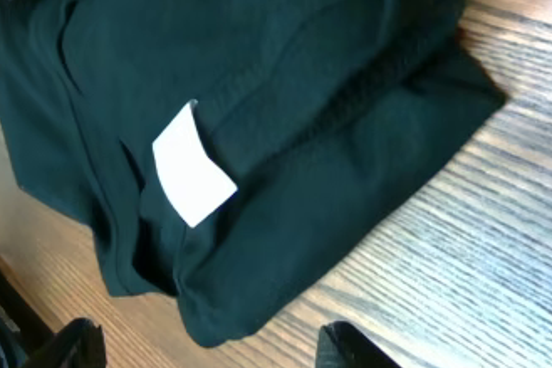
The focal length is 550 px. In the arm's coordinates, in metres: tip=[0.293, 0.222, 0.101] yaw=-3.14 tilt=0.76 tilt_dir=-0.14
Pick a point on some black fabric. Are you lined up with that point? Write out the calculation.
Black fabric: pixel (252, 2)
Where the gripper would land if lowered vertically: (454, 176)
Gap right in the picture ≈ -0.071 m
Gap up in the picture ≈ 0.050 m
Picture right, in the arm's axes = (cos(yaw), sin(yaw)) = (cos(-3.14), sin(-3.14)) = (-1.000, -0.002)
Picture up, in the arm's axes = (-sin(yaw), cos(yaw)) = (0.002, -1.000)
Move = gap right * picture right + gap up * picture up = -0.071 * (-1.000, -0.002) + 0.050 * (0.002, -1.000) = (0.071, -0.050) m
New position = tip + move = (0.293, 0.222) + (0.071, -0.050) = (0.364, 0.172) m
Distance to move = sqrt(0.071^2 + (-0.050)^2) = 0.087 m
Lined up (within 0.02 m)? 0.087 >= 0.02, so no
